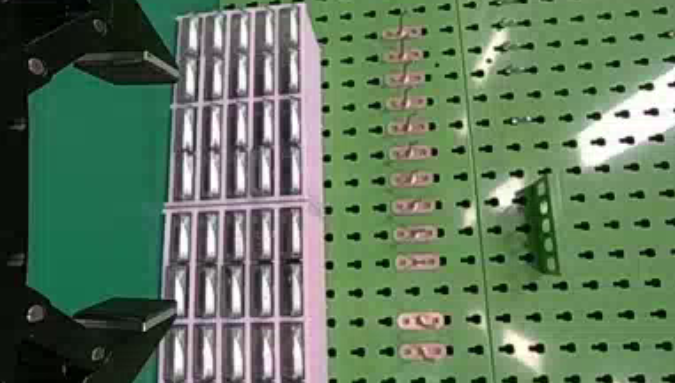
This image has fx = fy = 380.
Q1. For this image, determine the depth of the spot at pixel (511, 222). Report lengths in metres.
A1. About 0.662 m.

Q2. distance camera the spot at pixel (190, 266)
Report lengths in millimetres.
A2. The camera is 559 mm from the spot at pixel (190, 266).

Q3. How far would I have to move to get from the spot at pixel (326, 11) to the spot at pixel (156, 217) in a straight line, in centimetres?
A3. The distance is about 52.4 cm.

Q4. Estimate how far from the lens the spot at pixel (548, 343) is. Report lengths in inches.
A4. Looks like 24.3 in.

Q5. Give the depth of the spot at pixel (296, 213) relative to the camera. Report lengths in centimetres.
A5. Looks like 55.8 cm.

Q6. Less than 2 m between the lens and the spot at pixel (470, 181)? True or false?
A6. true

